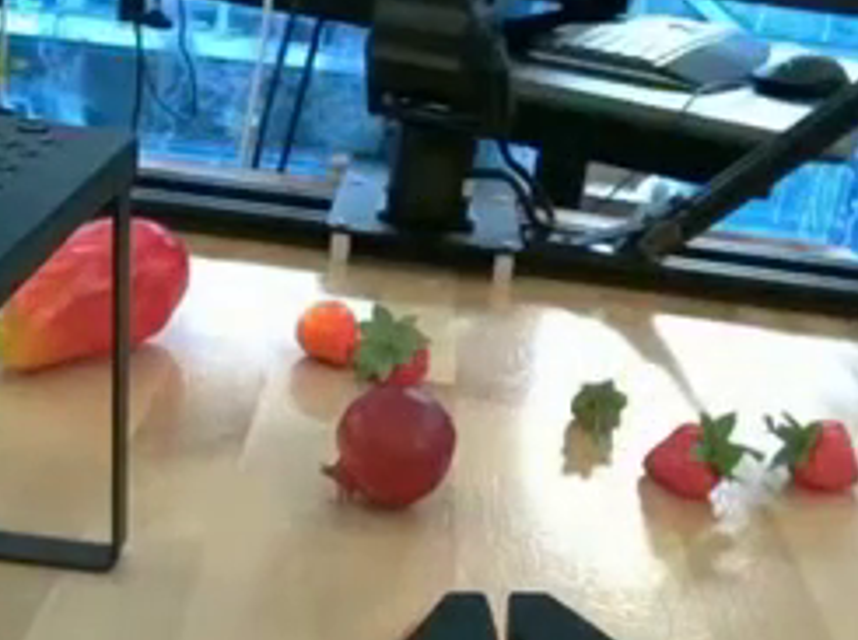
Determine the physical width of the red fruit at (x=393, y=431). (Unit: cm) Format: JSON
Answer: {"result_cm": 4.6}
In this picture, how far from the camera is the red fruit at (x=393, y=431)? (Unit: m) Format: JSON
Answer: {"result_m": 0.450}
